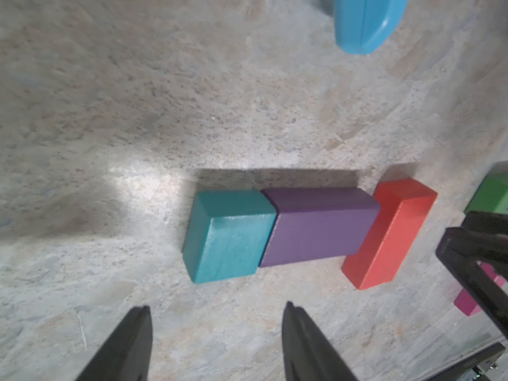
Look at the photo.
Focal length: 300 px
What's the fingertip-to-target distance if the target is the red block @ (406, 199)? (Unit: inches)
4.2
In the wrist cam view, is the purple block @ (326, 217) up or down from where the gripper points, and by how much? (Unit: inches) Positive means up.
0.3
The teal block @ (231, 221) relative to the end effector axis, up/down, as seen from the wrist camera? (Unit: inches) Use signs: + is up.
0.7
